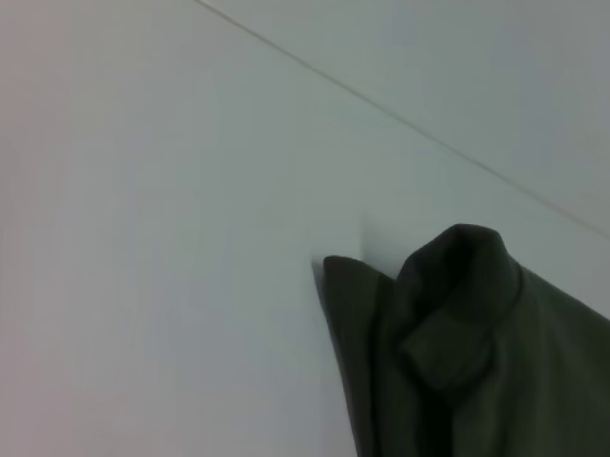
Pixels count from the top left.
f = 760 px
**Any idea how far the shirt located at x=450, y=309 is from the spot at pixel x=168, y=239? A rough figure will do. Reply in plain English.**
Close to 0.10 m.

**Please give distance of the spot at pixel x=99, y=23 from the spot at pixel x=486, y=383. A rough figure will do. Reply in plain English.**
Approximately 0.19 m.

**the depth at the shirt located at x=450, y=309? A rough figure will do. Reply in plain English.**
About 0.26 m.

**camera to the spot at pixel x=168, y=239 distance pls
A rough figure will do. Reply in plain English.**
Depth: 0.23 m.

**Find the depth of the spot at pixel x=89, y=294. A rough figure will do. Reply in plain English.**
Roughly 0.20 m from the viewpoint.

**Work out how far the spot at pixel x=342, y=177 is from the camera's viewpoint. A rough figure will do. Reply in plain English.**
Somewhere near 0.31 m.

